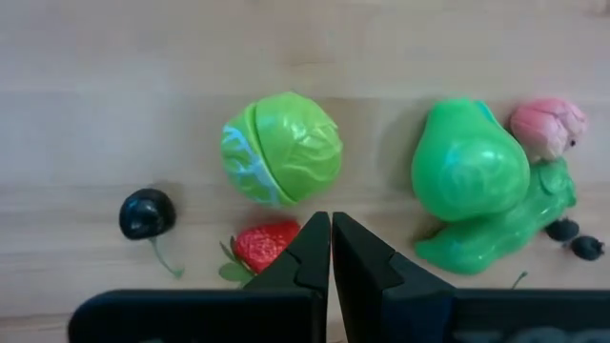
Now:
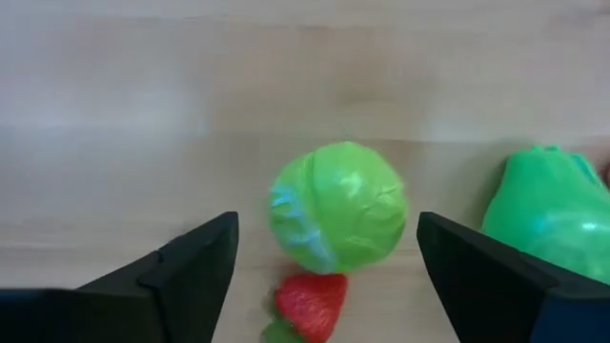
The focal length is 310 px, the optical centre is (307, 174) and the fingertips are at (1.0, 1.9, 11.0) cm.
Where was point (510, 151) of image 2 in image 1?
[431, 104]
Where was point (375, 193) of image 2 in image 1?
[308, 128]
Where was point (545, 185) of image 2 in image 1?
[453, 123]
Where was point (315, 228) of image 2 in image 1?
[257, 157]
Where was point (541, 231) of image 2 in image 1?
[449, 156]
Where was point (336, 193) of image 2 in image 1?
[273, 129]
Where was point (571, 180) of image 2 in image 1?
[473, 119]
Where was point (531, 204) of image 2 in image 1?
[442, 138]
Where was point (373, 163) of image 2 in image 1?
[307, 106]
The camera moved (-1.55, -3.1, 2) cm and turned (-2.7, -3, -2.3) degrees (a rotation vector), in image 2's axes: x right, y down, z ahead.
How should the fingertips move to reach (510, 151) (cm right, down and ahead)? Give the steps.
Match in image 1: (431, 104)
Lens distortion: small
Corrected for the turn = (431, 104) rotated by (2.7, 3, 2.3) degrees = (455, 92)
Shift in y = 92 - 151 = -59 px
Pixels from centre = 92 - 174 = -82 px
Depth = (focal length * move down - pixels from centre * move ahead) / shift = (310 * (-3.1) - (-82) * 2) / (-59) = (-961 - (-164)) / (-59) = -797 / (-59) = 13.5 cm
Right of the camera ≈ 9.0 cm
Down from the camera ≈ -1.0 cm
Offset = (right, down, depth) - fingertips = (9.0, -1.0, 13.5) - (1.0, 1.9, 11.0) = (8.0, -2.9, 2.5) cm
Between the fingers? no
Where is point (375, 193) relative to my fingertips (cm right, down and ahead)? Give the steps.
Match in image 1: (308, 128)
Lens distortion: small
Corrected for the turn = (308, 128) rotated by (2.7, 3, 2.3) degrees = (326, 113)
Shift in y = 113 - 193 = -80 px
Pixels from centre = 113 - 174 = -61 px
Depth = (focal length * move down - pixels from centre * move ahead) / shift = (310 * (-3.1) - (-61) * 2) / (-80) = (-961 - (-122)) / (-80) = -839 / (-80) = 10.5 cm
Right of the camera = (x - centre x) * depth / focal length = (375 - 307) * 10.5 / 310 = 2.3 cm
Down from the camera = (y - centre y) * depth / focal length = (193 - 174) * 10.5 / 310 = 0.6 cm
Offset = (right, down, depth) - fingertips = (2.3, 0.6, 10.5) - (1.0, 1.9, 11.0) = (1.3, -1.3, -0.5) cm
Between the fingers? maybe
